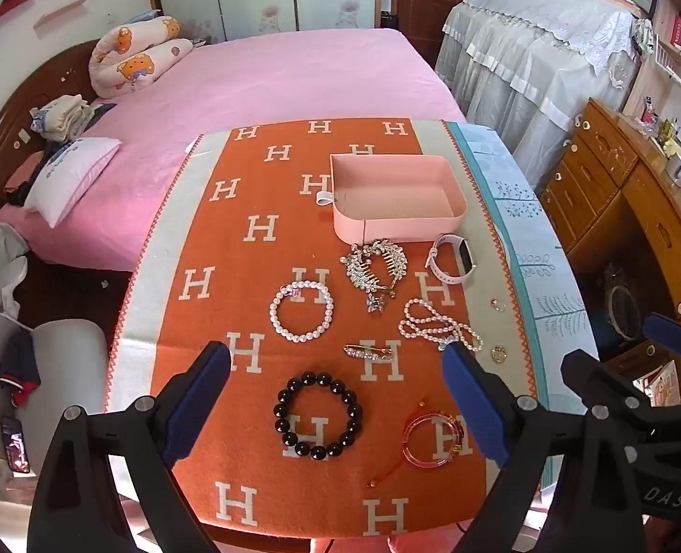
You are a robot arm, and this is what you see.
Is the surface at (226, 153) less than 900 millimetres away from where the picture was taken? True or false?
true
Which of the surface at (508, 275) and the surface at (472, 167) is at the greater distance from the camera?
the surface at (472, 167)
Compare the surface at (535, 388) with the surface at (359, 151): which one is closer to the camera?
the surface at (535, 388)
